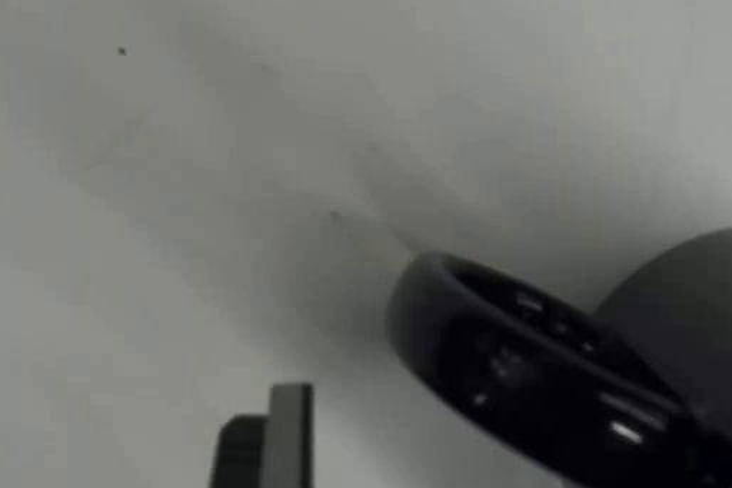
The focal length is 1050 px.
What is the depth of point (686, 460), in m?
0.133
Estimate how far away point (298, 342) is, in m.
0.222
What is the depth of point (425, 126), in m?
0.211
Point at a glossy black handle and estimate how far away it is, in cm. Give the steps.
Pixel: (531, 371)
Opposite edges: (395, 293), (701, 468)
Apparent size = √((701 - 395)² + (468 - 293)²) = 353 px
True size ≈ 5.0 cm
Distance = focal length × true size / apparent size = 1050 × 5.0 / 353 = 14.9 cm
